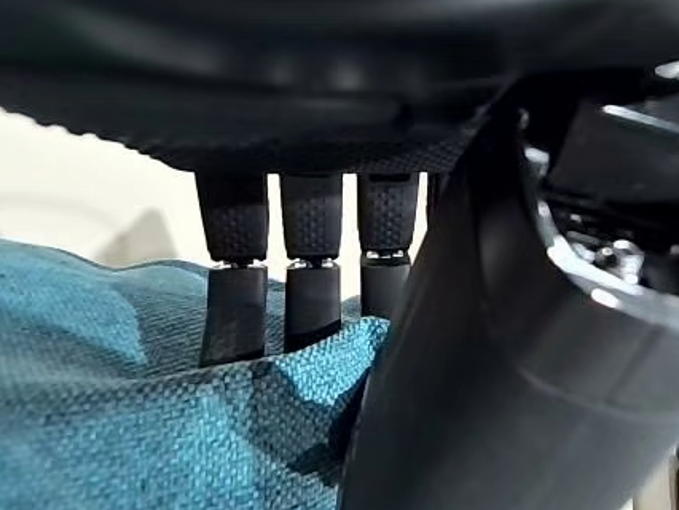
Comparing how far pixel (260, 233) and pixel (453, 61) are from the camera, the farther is pixel (260, 233).
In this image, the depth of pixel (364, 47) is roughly six centimetres.
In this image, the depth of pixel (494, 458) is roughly seven centimetres.
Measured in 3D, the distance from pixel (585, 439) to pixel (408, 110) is five centimetres.
